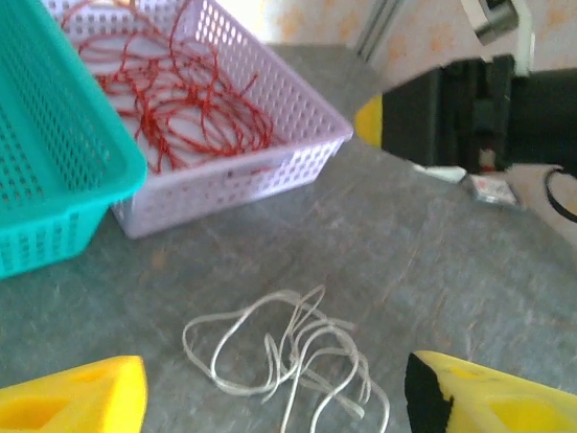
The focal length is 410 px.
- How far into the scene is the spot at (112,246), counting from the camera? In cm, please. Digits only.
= 34.5
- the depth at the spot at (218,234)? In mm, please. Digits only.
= 396
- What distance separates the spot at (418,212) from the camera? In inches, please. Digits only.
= 21.0
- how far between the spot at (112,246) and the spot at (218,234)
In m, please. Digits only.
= 0.098
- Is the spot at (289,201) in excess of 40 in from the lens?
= no
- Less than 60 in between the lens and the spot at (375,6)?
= yes
